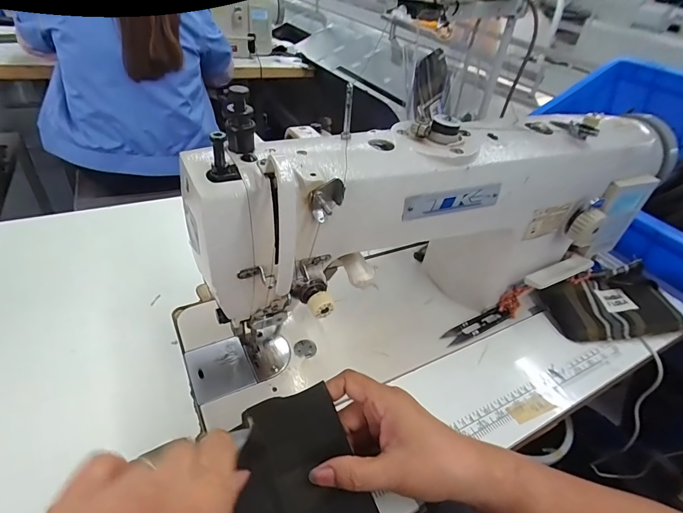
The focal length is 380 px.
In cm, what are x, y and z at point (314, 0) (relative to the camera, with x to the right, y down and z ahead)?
(-15.1, -147.1, 217.8)

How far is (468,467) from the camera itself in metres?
0.267

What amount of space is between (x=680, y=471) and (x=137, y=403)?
1.107 m

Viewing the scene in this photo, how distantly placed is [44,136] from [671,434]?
170.3 centimetres

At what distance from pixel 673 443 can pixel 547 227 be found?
0.754m

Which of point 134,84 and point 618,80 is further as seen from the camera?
point 134,84

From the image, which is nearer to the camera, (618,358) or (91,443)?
(91,443)

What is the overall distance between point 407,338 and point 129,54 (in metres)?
0.936

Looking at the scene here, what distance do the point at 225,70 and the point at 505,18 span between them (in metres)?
0.821

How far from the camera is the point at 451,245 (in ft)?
1.632

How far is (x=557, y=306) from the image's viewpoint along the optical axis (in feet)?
1.597

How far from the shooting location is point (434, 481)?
264mm

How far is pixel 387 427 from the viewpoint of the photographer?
282 mm

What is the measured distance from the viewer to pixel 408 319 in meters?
0.452

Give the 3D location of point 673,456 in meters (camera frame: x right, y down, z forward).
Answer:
(0.728, 0.439, 0.818)

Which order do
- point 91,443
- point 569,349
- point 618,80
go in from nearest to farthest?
1. point 91,443
2. point 569,349
3. point 618,80

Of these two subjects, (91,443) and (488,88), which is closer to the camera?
(91,443)

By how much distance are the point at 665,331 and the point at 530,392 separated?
233 mm

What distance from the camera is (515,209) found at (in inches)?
16.16

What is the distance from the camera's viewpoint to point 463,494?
0.263 metres

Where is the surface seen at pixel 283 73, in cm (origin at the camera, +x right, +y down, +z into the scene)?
(-22.1, -70.0, 145.5)

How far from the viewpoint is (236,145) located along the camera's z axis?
0.262 meters

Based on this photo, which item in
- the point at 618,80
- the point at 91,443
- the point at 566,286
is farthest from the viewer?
the point at 618,80
